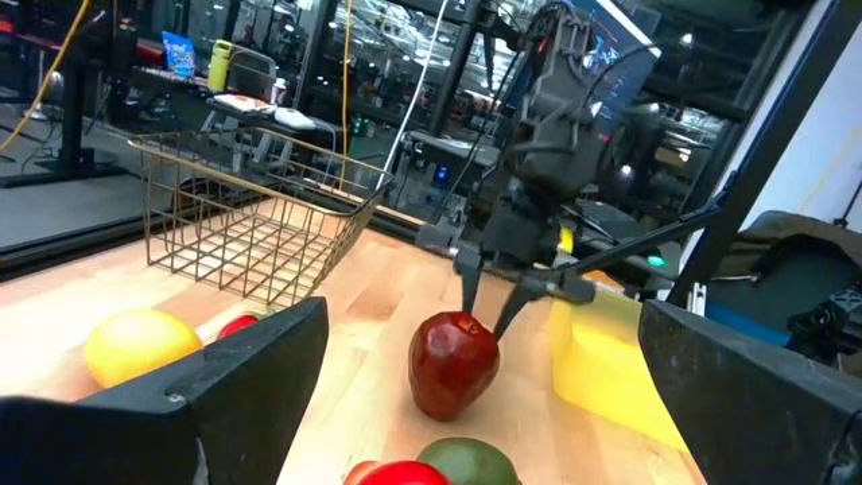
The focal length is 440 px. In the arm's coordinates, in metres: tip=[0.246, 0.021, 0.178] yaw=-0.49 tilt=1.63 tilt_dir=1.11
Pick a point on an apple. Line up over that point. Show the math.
Apple: pixel (453, 364)
Where the gripper would land: below the picture
Offset right in the picture ≈ 0.046 m
Offset up in the picture ≈ 0.197 m
Picture right, in the arm's axes = (cos(yaw), sin(yaw)) = (cos(-0.49), sin(-0.49)) = (0.882, -0.471)
Picture up, in the arm's axes = (-sin(yaw), cos(yaw)) = (0.471, 0.882)
Move = offset right * picture right + offset up * picture up = 0.046 * (0.882, -0.471) + 0.197 * (0.471, 0.882) = (0.133, 0.152) m
New position = tip + move = (0.246, 0.021) + (0.133, 0.152) = (0.379, 0.173) m
Distance to move = sqrt(0.133^2 + 0.152^2) = 0.202 m
Lined up before moving (within 0.02 m)? 0.202 >= 0.02, so no
